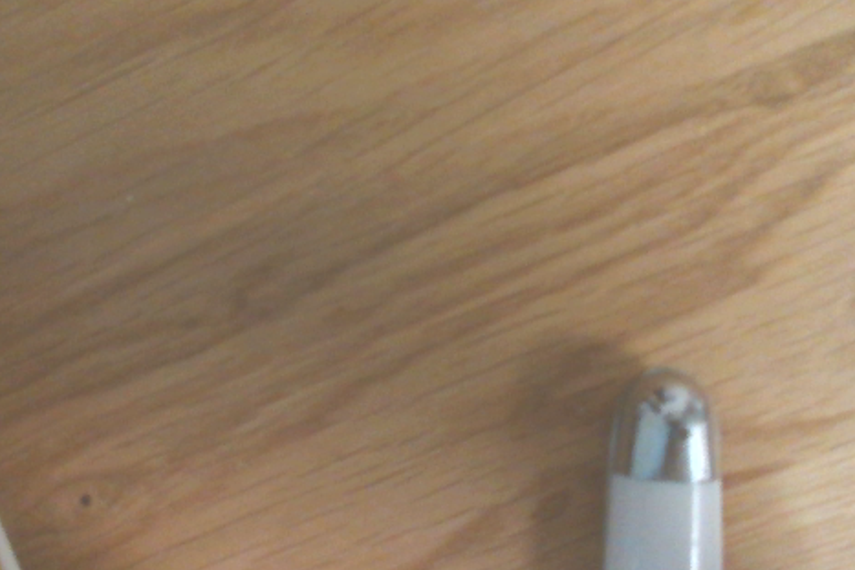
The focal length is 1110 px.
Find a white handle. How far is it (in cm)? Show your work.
Position in the image: (661, 545)
Endpoints: (605, 529), (722, 529)
Size in the image = 722 − 605 = 117 px
Physical size ≈ 1.4 cm
Distance = focal length × physical size / size in the image = 1110 × 1.4 / 117 = 13.3 cm
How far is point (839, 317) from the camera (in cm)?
14.2
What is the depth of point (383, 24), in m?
0.142
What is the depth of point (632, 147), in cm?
14.2
